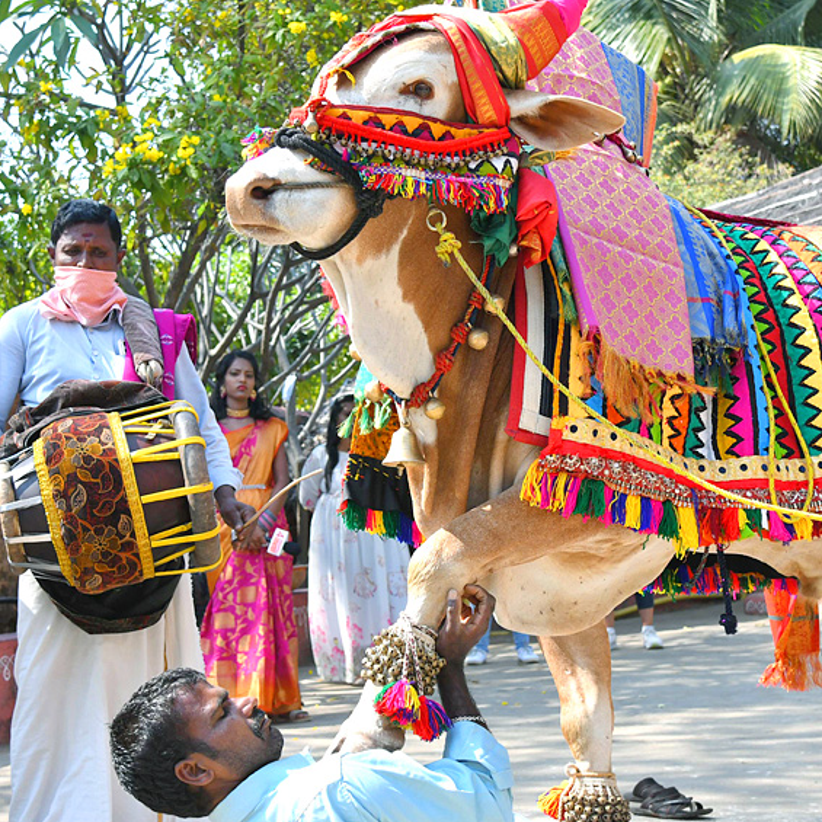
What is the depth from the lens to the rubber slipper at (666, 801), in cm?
512.9
